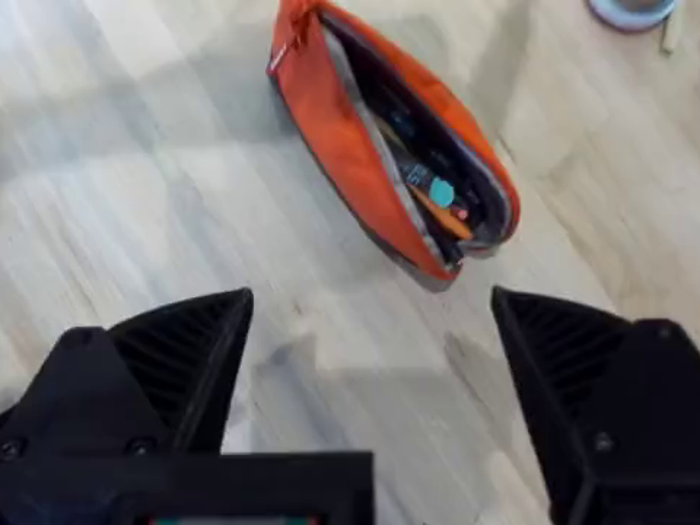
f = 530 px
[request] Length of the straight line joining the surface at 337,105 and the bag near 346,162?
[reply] ~3.7 cm
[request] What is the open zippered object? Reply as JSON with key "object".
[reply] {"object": "pencil case"}
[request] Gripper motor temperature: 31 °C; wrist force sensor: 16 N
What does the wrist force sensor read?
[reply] The wrist force sensor reads 16 N.
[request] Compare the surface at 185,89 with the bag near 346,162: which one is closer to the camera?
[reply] the bag near 346,162
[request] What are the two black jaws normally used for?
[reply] They are used for gripping and picking up objects.
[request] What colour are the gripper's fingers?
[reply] Black
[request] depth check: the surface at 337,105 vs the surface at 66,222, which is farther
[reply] the surface at 66,222
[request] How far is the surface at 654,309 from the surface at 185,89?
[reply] ~41.1 cm
